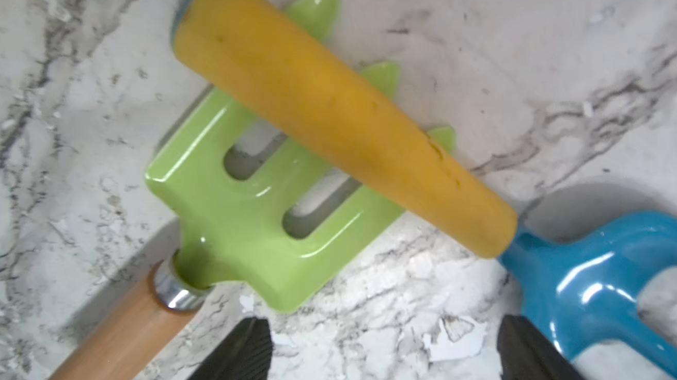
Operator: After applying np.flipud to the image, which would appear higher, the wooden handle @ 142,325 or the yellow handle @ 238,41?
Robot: the wooden handle
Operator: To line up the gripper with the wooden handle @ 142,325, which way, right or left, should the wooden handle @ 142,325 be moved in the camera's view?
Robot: right
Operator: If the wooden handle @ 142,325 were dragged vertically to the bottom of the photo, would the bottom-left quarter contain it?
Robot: yes
